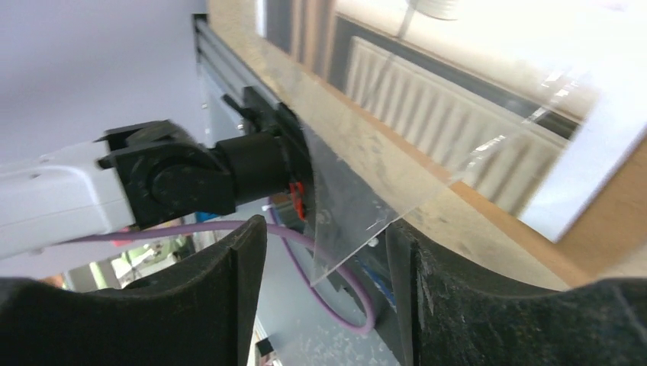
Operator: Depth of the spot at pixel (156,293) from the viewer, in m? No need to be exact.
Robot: about 0.06 m
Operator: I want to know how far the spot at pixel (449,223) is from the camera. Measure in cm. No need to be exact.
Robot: about 19 cm
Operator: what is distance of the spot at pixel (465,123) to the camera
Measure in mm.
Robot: about 159 mm
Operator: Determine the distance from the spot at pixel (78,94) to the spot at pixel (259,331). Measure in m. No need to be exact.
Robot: about 0.55 m
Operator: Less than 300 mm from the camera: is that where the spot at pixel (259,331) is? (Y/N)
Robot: N
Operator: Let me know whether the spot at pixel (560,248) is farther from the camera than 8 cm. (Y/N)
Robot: Y
